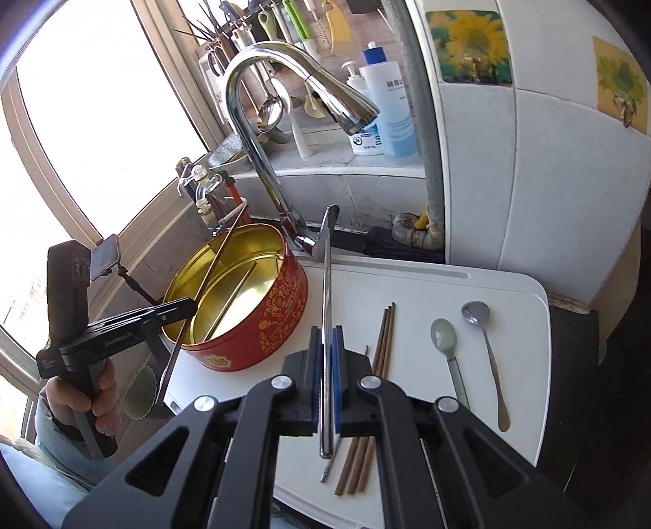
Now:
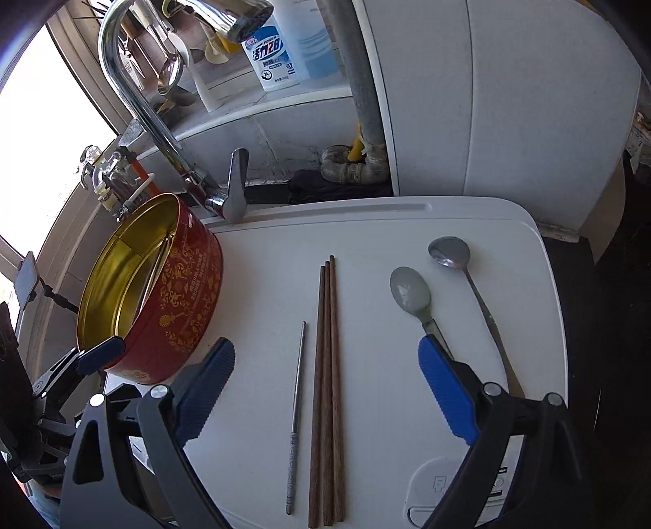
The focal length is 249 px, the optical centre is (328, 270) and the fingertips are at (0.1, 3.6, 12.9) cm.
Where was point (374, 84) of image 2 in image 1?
[442, 177]
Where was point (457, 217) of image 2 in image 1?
[488, 287]
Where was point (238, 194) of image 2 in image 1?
[326, 240]
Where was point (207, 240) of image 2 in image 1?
[299, 270]
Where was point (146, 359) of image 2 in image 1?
[235, 350]
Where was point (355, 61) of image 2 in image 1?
[431, 156]
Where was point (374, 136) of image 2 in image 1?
[437, 216]
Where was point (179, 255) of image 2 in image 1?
[283, 279]
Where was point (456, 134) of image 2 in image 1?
[497, 221]
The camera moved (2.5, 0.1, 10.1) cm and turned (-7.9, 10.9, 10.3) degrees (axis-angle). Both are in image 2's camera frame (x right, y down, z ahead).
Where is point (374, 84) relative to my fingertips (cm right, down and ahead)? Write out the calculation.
Match in image 1: (442, 177)
Lens distortion: too large to triangulate
Estimated depth ≈ 20.3 cm
Right of the camera ≈ 4.7 cm
Down from the camera ≈ -19.3 cm
From the fingertips = (right, down, depth) - fingertips = (4.7, -19.3, 20.3) - (0.1, 3.6, 12.9) = (4.6, -22.9, 7.4) cm
Would the fingertips close on that exact spot? no
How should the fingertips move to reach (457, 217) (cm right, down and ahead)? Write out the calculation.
Match in image 1: (488, 287)
Lens distortion: too large to triangulate
Estimated depth ≈ 23.9 cm
Right of the camera ≈ 14.0 cm
Down from the camera ≈ -5.7 cm
From the fingertips = (right, down, depth) - fingertips = (14.0, -5.7, 23.9) - (0.1, 3.6, 12.9) = (13.9, -9.3, 11.0) cm
Would the fingertips close on that exact spot? no
